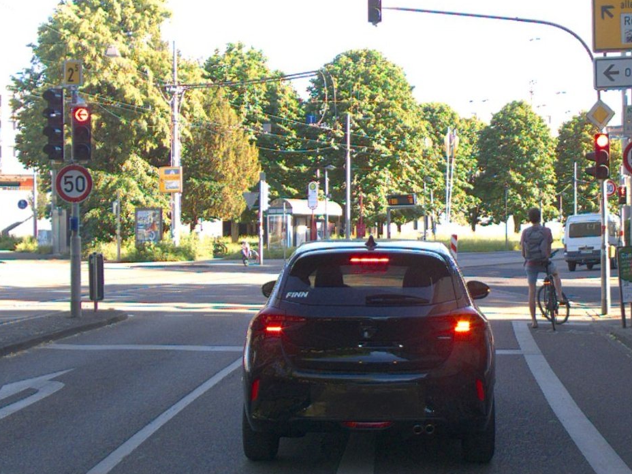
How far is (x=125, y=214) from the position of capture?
198 feet

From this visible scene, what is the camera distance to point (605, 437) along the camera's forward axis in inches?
320

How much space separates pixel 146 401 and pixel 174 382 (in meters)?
1.16

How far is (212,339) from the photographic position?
15.4m

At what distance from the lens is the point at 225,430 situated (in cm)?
852

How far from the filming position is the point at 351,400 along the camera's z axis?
6.91m

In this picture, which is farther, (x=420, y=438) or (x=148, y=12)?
(x=148, y=12)

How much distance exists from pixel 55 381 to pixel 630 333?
325 inches

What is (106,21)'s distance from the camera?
59.4m

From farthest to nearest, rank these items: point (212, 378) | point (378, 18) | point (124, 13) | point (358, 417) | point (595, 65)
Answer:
point (124, 13) > point (378, 18) > point (595, 65) > point (212, 378) > point (358, 417)

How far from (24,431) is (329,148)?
2634 inches

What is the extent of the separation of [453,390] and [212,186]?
56.6m

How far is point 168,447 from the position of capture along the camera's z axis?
25.7ft

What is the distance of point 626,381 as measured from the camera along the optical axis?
1099cm

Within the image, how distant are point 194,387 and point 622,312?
38.3 feet

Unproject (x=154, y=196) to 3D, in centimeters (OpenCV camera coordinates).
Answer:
(-895, -215, 6227)

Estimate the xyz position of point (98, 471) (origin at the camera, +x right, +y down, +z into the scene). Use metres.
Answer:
(-1.37, 1.42, 7.11)

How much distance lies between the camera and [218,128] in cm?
6373

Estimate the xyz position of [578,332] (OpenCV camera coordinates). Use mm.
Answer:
(4030, 1401, 16625)

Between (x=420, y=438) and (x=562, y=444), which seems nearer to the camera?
(x=420, y=438)

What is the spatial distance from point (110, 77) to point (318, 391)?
53800 millimetres

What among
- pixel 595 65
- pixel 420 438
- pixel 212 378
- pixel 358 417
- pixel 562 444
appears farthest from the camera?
pixel 595 65

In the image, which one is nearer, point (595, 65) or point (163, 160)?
point (595, 65)
